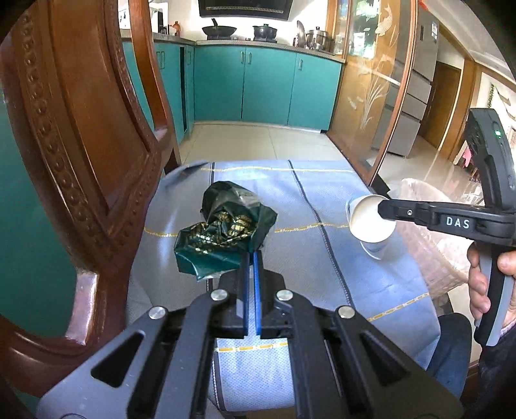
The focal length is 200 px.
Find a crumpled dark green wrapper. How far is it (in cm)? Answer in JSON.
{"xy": [223, 235], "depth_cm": 12.3}
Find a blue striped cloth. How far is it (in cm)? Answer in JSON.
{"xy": [290, 258], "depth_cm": 24.6}
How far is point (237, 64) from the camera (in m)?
1.293
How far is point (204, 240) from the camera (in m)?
0.123
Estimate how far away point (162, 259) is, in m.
0.229
